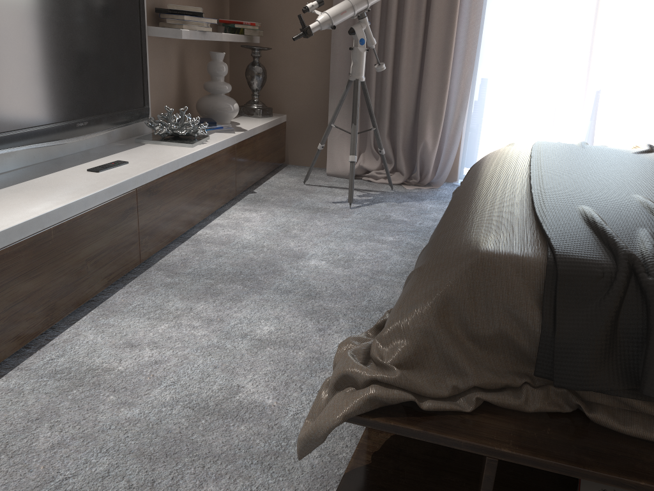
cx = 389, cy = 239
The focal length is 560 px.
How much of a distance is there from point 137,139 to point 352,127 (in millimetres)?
1233

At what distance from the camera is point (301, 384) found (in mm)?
1635

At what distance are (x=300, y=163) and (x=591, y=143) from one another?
87.0 inches

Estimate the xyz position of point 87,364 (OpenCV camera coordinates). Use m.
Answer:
(-0.88, 0.36, 1.63)

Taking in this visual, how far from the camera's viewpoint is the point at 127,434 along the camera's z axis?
4.50 ft

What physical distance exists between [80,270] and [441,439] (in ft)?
4.70

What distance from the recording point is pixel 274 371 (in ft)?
5.54

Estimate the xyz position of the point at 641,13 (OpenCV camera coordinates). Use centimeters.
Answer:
(175, -156, 388)

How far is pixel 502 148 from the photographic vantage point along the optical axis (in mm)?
2640

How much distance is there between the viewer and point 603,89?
4.08 metres

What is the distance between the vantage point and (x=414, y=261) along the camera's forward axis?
2.67m

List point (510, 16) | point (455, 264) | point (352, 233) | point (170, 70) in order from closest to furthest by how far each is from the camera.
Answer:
1. point (455, 264)
2. point (352, 233)
3. point (170, 70)
4. point (510, 16)

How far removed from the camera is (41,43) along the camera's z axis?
1971 millimetres

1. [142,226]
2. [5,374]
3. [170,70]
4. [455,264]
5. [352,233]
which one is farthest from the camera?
[170,70]

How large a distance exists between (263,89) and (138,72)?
172 cm

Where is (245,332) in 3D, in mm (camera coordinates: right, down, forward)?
(-482, 312, 1889)

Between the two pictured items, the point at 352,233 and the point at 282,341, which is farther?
the point at 352,233

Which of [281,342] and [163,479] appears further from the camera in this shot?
[281,342]

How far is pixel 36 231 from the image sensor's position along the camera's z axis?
165 cm

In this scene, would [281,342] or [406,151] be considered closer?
[281,342]

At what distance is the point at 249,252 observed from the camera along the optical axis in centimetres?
259

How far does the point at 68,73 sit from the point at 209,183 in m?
0.92

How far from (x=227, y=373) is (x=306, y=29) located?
2214 mm
